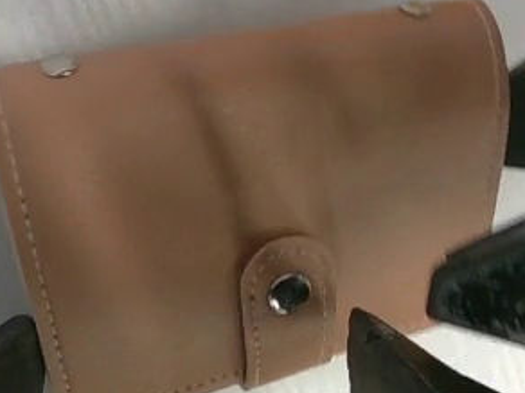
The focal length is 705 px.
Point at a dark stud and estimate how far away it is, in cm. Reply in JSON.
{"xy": [290, 291], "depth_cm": 14.5}
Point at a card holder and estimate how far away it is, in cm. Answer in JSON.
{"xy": [234, 205], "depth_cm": 13.7}
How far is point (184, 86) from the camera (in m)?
0.130
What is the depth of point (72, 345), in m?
0.138
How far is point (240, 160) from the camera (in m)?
0.134
